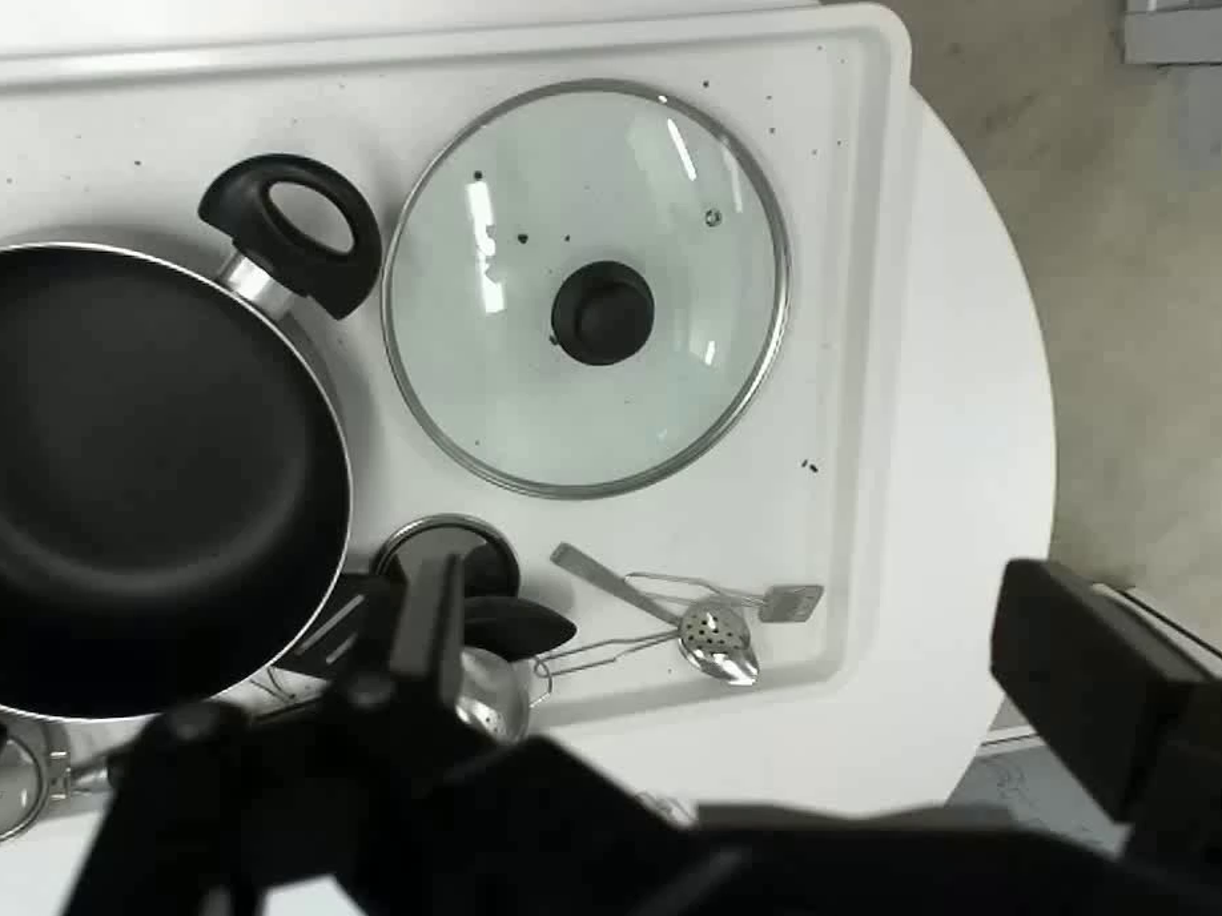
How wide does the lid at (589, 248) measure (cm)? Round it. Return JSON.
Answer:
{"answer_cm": 24}
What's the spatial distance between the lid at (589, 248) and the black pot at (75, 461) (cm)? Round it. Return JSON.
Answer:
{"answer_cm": 32}
